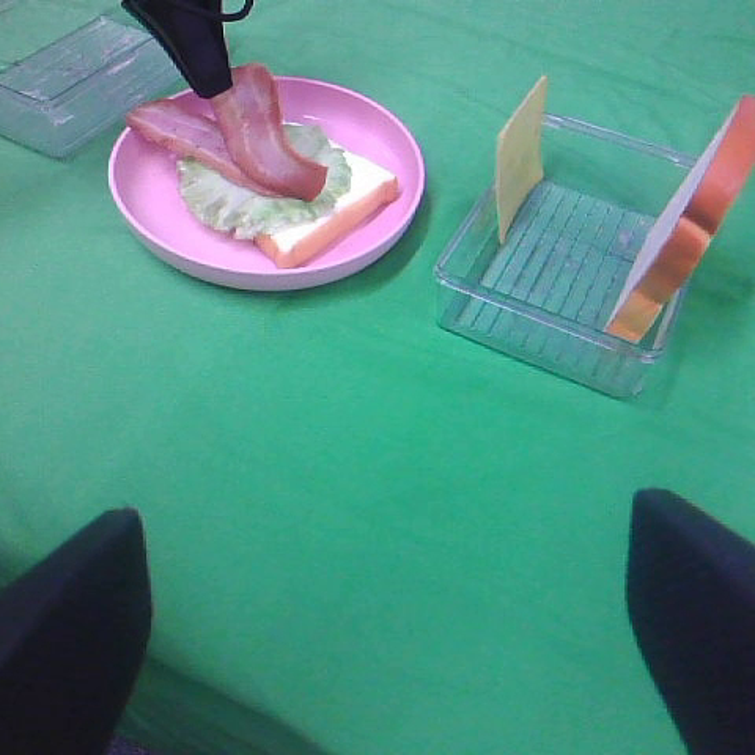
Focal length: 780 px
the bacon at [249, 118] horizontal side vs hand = left
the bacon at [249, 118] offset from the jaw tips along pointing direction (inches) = 16.8
